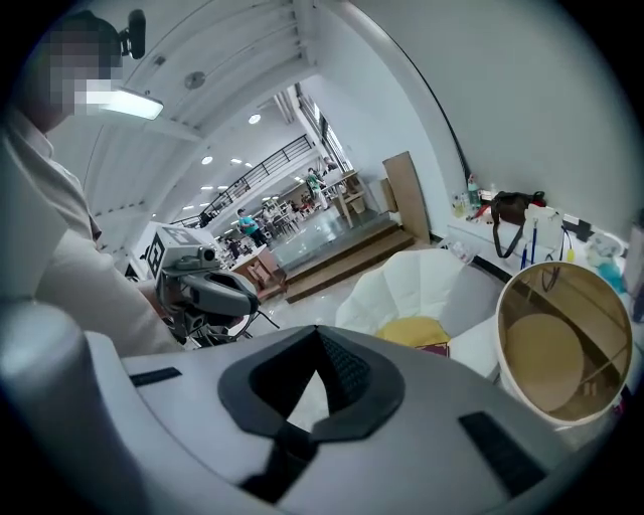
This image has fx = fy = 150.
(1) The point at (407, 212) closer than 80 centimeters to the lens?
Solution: No.
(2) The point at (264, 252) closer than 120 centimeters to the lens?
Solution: No.
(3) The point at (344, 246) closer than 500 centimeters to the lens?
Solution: Yes.
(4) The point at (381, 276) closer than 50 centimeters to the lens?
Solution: No.
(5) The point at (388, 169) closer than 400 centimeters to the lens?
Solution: Yes.
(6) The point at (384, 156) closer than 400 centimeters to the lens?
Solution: Yes.
